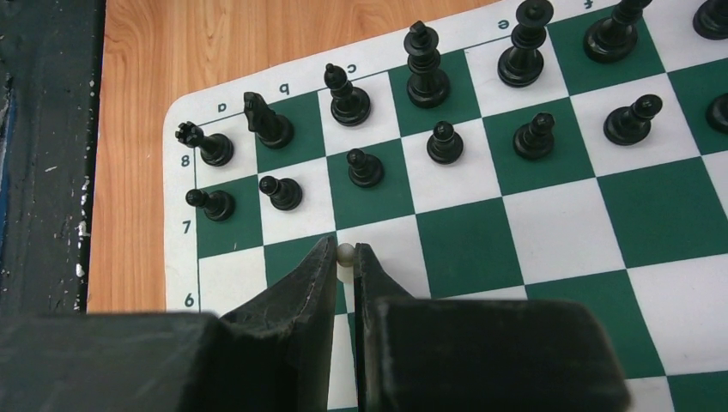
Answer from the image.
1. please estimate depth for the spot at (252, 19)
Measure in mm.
213 mm
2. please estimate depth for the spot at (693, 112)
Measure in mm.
144 mm
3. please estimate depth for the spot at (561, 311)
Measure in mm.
33 mm
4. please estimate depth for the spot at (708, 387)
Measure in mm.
125 mm
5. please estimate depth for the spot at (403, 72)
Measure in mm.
180 mm
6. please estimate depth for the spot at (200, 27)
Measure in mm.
222 mm
